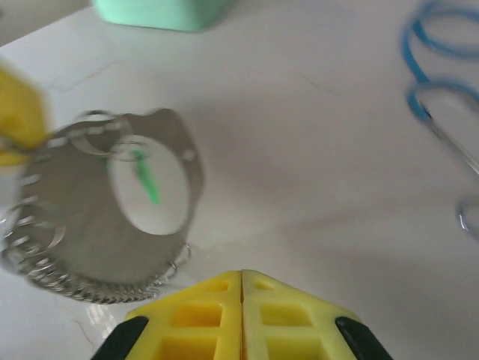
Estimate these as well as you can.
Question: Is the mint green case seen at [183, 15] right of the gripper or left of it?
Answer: Left.

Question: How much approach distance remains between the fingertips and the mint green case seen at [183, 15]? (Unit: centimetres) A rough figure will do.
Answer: 42 cm.

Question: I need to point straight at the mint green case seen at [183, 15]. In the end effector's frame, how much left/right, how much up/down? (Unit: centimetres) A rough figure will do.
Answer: Left 8 cm; up 9 cm.

